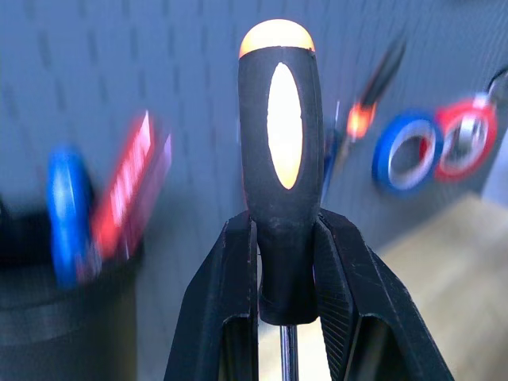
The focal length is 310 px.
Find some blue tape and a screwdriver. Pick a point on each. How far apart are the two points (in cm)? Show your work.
Blue tape: pixel (409, 125), depth: about 41.8 cm
Screwdriver: pixel (279, 90), depth: about 8.6 cm
Offset in the image plane: about 21.4 cm
Depth offset = 41.8 - 8.6 = 33.2 cm
Straight-line distance = sqrt(offset in the image plane^2 + depth offset^2) = sqrt(21.4^2 + 33.2^2) = 39.5 cm
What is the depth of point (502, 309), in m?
0.436
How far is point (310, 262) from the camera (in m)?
0.091
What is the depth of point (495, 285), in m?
0.472
